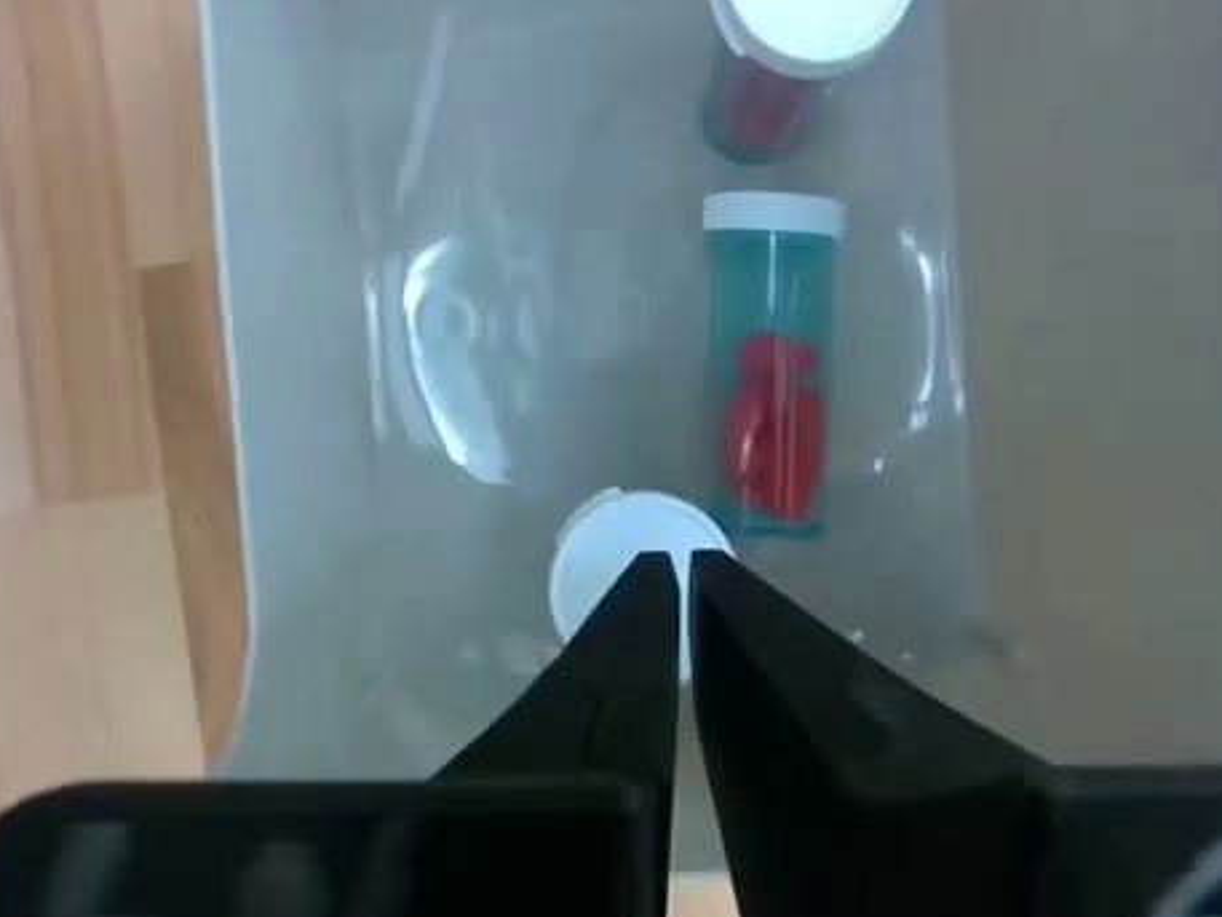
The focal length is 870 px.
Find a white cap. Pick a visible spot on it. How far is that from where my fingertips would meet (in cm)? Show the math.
Where the fingertips would meet: pixel (699, 596), depth ~ 10.9 cm
White cap: pixel (806, 22), depth ~ 11.2 cm
Ahead = object depth - fingertip depth = 11.2 - 10.9 = 0.3 cm
Right of the fingertips ~ 1.4 cm
Down from the fingertips ~ -7.4 cm
Distance = sqrt(ahead**2 + right**2 + down**2) = sqrt(0.3**2 + 1.4**2 + (-7.4)**2) = 7.5 cm
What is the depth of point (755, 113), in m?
0.15
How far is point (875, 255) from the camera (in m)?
0.17
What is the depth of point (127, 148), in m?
0.18
